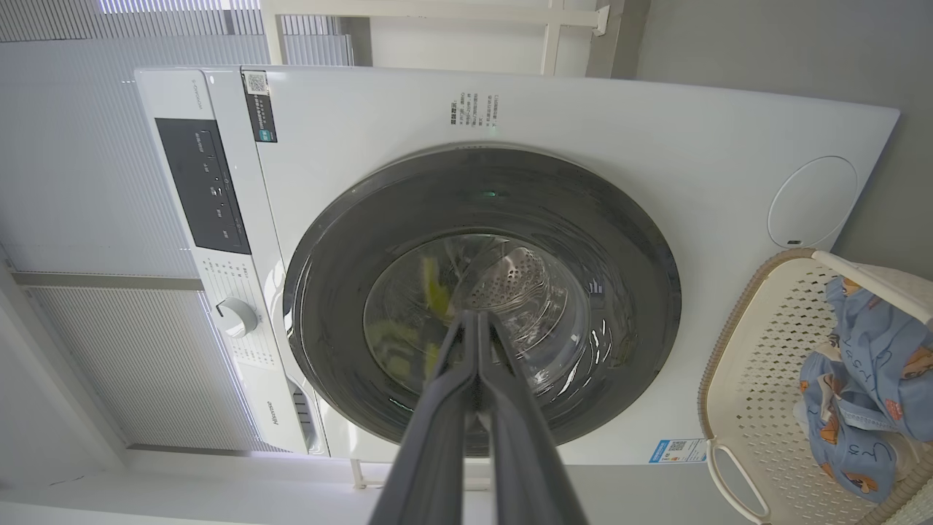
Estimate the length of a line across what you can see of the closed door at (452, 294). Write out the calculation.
Real size: about 44.8 cm
Edge pixels: (281, 294), (680, 294)
Size in the image = 680 - 281 = 399 px
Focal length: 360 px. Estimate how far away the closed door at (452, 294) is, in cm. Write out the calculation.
Distance from the camera = focal length * real size / size in the image = 360 * 44.8 / 399 = 40.4 cm
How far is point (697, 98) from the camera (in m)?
0.344
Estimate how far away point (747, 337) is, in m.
0.456
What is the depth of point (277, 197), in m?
0.396
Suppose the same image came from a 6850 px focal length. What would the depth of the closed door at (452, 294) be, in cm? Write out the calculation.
Distance from the camera = focal length * real size / size in the image = 6850 * 44.8 / 399 = 769.1 cm
